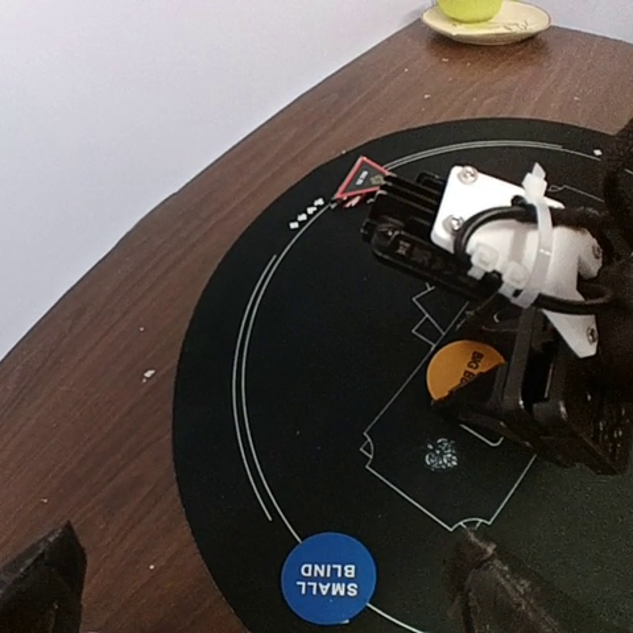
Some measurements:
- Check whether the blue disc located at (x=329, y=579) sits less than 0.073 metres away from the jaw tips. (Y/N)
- N
